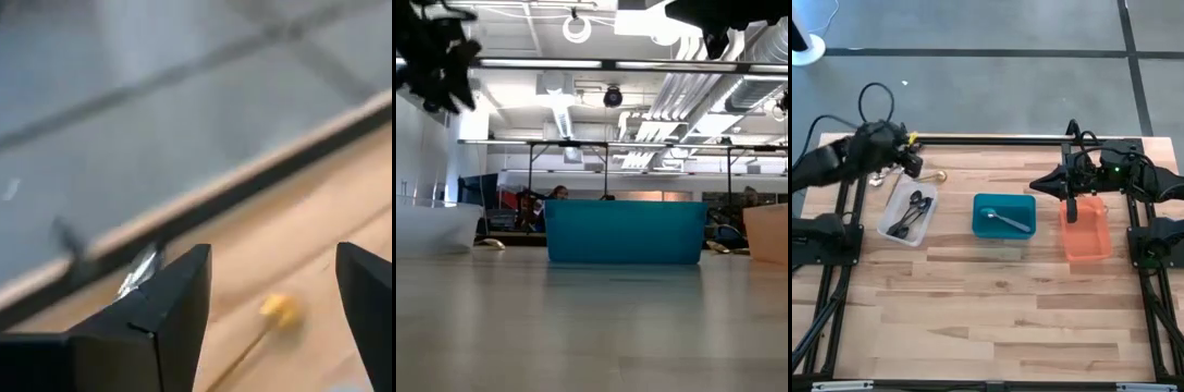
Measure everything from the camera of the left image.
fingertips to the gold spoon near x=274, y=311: 22.6 cm
